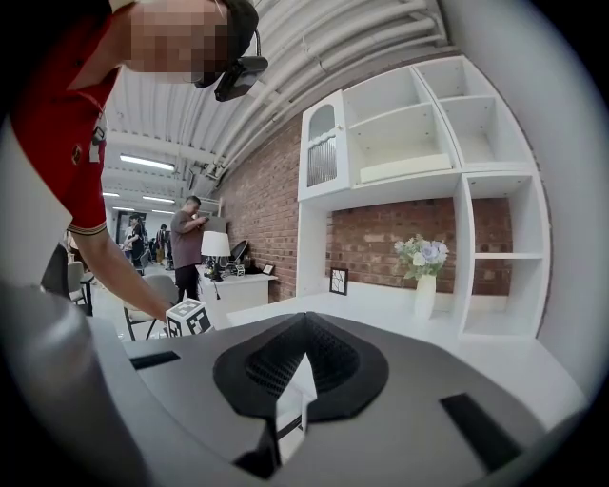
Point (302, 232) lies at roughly 0.77 m from the camera.
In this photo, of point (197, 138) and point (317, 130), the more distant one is point (197, 138).
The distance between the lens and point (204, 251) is 0.96 m.
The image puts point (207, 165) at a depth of 2.73 m.
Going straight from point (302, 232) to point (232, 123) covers 2.41 m.
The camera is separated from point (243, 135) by 1.70 m.
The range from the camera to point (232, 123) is 1.80 m.
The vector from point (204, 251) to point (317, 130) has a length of 1.12 m.
